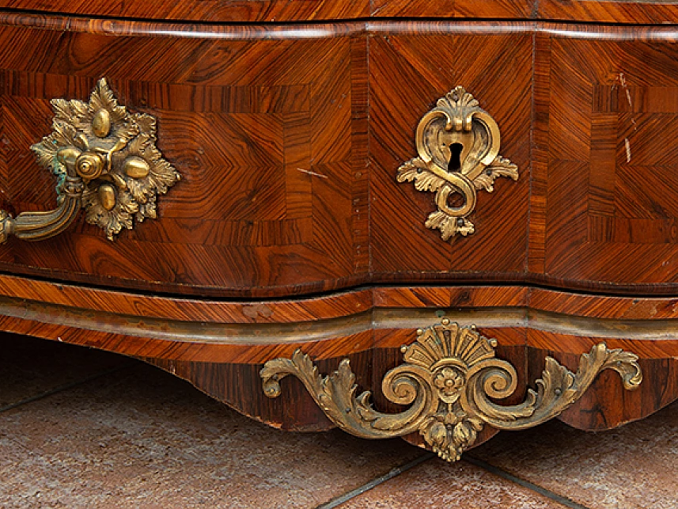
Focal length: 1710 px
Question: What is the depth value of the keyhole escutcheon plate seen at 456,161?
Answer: Approximately 114.1 centimeters.

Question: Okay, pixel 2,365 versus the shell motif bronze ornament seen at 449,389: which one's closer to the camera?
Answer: The shell motif bronze ornament seen at 449,389.

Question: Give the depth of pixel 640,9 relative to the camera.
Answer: Approximately 110.3 centimeters.

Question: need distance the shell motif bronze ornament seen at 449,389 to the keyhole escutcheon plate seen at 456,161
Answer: Approximately 15.6 centimeters.

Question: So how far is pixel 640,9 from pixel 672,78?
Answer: Approximately 4.9 centimeters.

